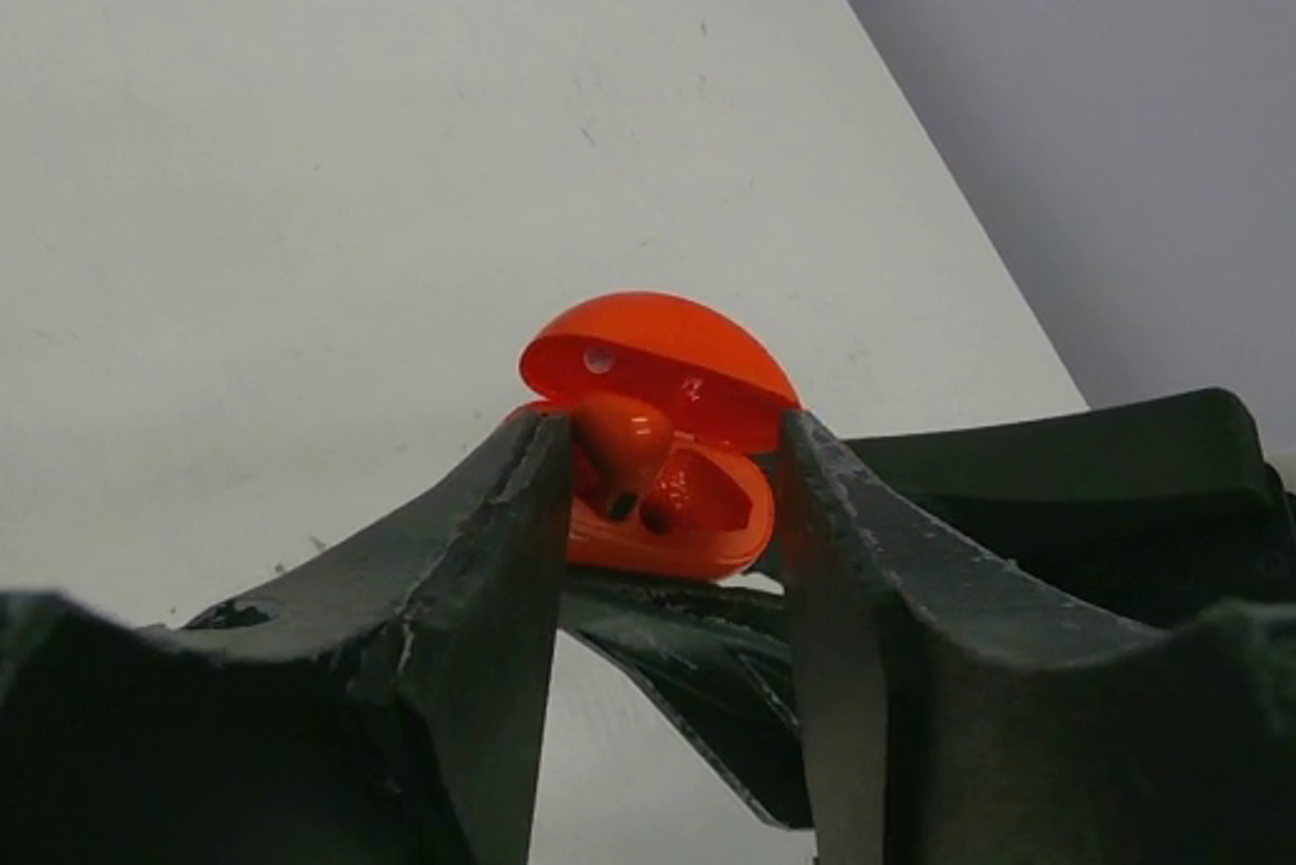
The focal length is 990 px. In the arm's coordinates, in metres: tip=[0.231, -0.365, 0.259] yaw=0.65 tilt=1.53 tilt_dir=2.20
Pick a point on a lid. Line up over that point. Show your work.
Lid: at (663, 349)
Going straight down, the gripper lands at: (635, 461)
Offset right in the picture ≈ -0.003 m
Offset up in the picture ≈ 0.012 m
Picture right, in the arm's axes = (cos(yaw), sin(yaw)) = (cos(0.65), sin(0.65)) = (0.796, 0.605)
Picture up, in the arm's axes = (-sin(yaw), cos(yaw)) = (-0.605, 0.796)
Move = offset right × picture right + offset up × picture up = -0.003 × (0.796, 0.605) + 0.012 × (-0.605, 0.796) = (-0.010, 0.008) m
Target = tip + move = (0.231, -0.365) + (-0.010, 0.008) = (0.221, -0.357) m
Distance to move = √((-0.010)² + 0.008²) = 0.013 m
Lined up before the move (within 0.02 m)? 0.013 < 0.02, so yes
